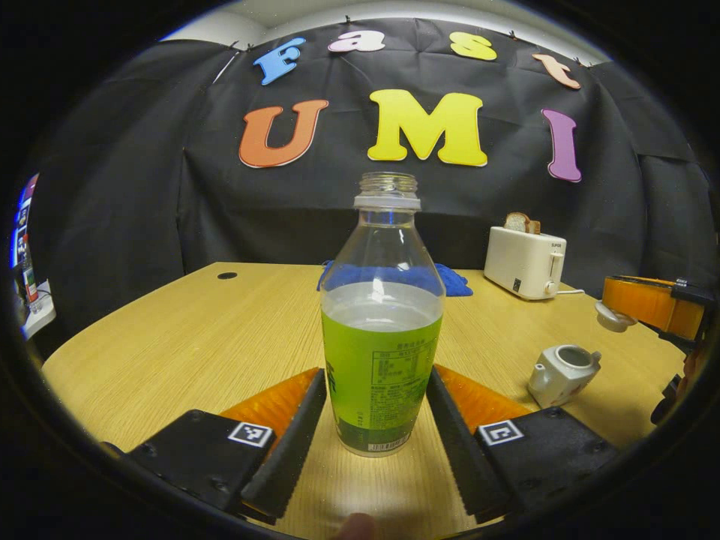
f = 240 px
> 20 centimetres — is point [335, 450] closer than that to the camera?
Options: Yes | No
Yes
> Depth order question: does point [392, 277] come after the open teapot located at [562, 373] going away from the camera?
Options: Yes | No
No
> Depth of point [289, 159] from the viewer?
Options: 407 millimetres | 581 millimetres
581 millimetres
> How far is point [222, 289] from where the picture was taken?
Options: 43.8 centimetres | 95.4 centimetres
43.8 centimetres
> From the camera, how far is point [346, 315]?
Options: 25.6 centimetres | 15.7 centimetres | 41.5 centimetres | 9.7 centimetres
9.7 centimetres
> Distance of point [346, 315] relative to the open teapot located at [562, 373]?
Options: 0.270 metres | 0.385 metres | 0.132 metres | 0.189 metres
0.189 metres
